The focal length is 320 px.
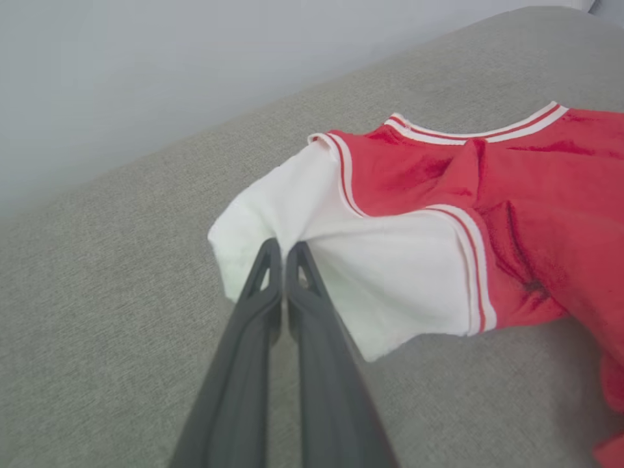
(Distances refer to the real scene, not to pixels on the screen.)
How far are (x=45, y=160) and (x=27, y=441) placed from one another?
328 mm

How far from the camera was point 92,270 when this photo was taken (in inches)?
8.31

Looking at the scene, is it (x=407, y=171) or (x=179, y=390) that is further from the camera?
(x=407, y=171)

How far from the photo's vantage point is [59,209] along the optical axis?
25.1cm

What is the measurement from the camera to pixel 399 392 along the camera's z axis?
17.1 centimetres

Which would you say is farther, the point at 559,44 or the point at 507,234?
the point at 559,44

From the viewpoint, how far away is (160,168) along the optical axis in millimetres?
275

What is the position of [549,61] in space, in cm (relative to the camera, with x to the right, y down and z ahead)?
(26.5, -19.3, 35.0)

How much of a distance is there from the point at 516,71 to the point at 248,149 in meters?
0.30

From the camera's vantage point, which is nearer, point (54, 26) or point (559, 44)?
point (54, 26)

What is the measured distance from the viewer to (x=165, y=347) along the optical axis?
0.18 metres

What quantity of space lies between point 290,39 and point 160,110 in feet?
0.65

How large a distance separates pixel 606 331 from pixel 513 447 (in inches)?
2.87

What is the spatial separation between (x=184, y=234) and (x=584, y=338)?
0.852ft

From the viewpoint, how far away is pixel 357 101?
313 millimetres

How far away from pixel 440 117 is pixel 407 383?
0.23m

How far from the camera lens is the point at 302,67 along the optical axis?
46.3 centimetres

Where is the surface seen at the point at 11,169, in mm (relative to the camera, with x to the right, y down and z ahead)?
(-348, -74, 342)

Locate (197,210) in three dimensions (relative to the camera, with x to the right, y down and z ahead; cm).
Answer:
(-8.6, -1.7, 23.8)

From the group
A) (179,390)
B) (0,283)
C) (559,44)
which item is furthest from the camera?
(559,44)

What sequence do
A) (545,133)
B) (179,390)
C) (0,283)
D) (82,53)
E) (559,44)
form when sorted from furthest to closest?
1. (559,44)
2. (82,53)
3. (545,133)
4. (0,283)
5. (179,390)

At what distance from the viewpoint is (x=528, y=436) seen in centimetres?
16.2

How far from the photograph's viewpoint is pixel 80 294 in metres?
0.20
